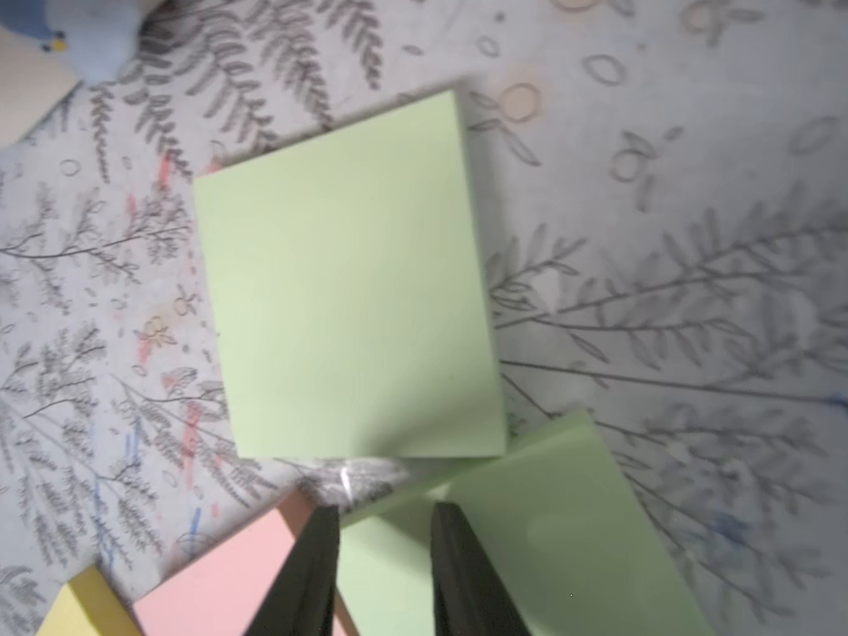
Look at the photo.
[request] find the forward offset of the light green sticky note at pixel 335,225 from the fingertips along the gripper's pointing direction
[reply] Approx. 3.7 centimeters.
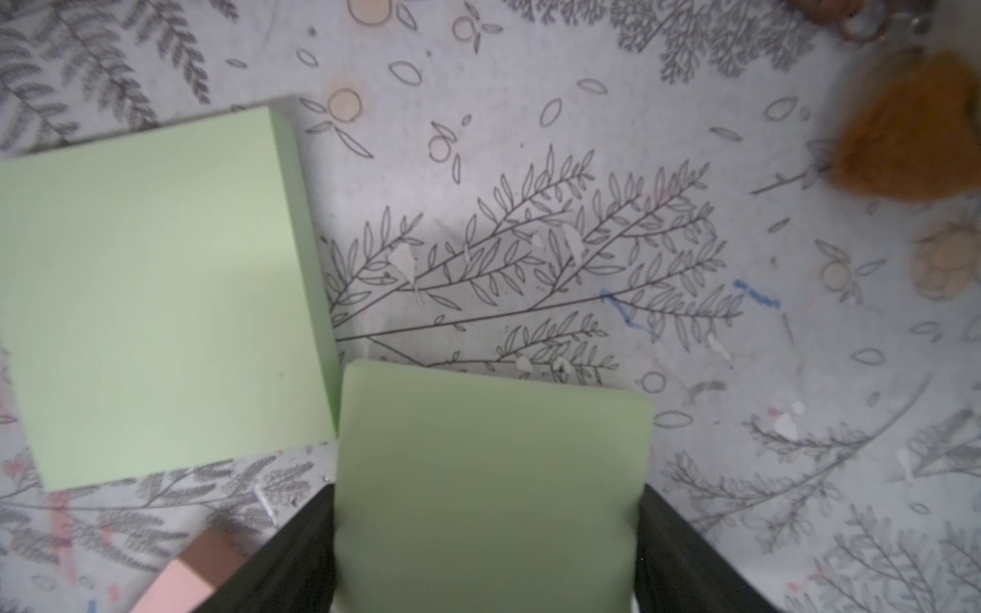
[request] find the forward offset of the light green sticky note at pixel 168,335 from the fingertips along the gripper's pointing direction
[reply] Approx. 1.4 centimeters.
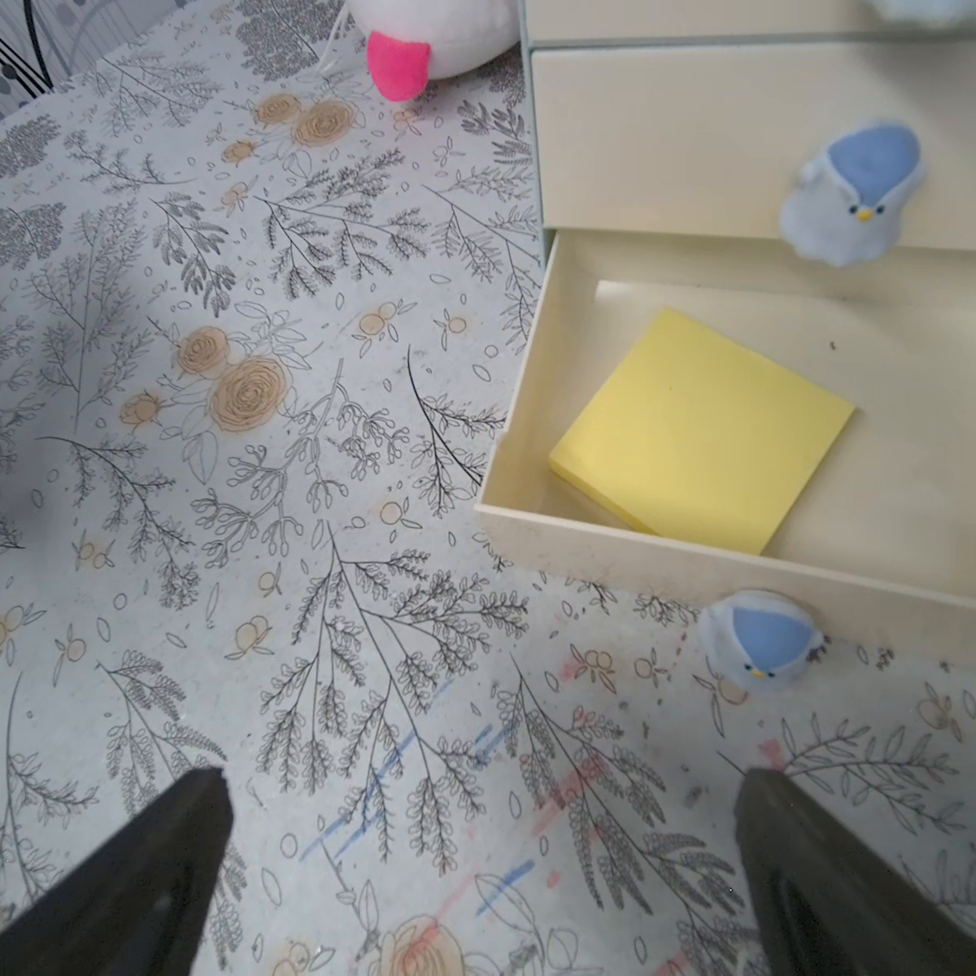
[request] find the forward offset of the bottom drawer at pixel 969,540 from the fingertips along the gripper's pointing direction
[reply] Approx. 9.3 centimeters.
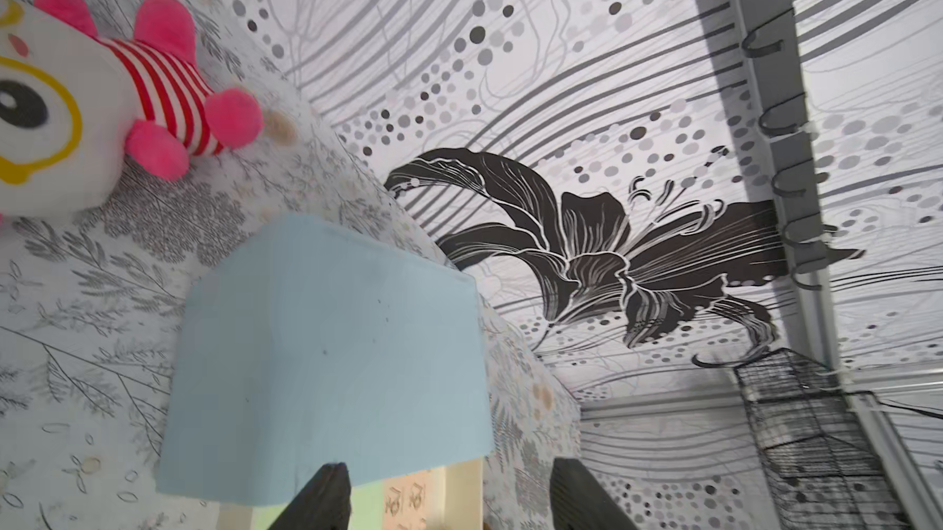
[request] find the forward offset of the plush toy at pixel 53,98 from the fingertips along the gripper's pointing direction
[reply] Approx. 15.1 centimeters.
